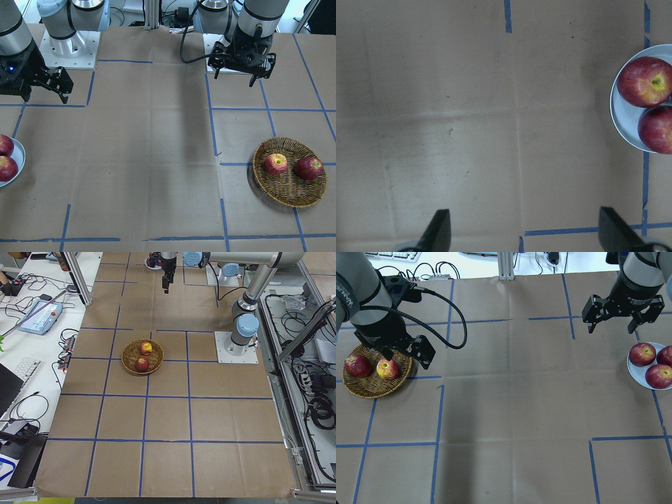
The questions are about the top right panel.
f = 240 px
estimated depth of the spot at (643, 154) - 0.443 meters
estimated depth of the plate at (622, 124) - 0.427 meters
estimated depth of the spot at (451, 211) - 0.460 meters
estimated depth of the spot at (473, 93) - 0.430 meters
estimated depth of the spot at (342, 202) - 0.459 meters
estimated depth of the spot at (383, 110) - 0.435 meters
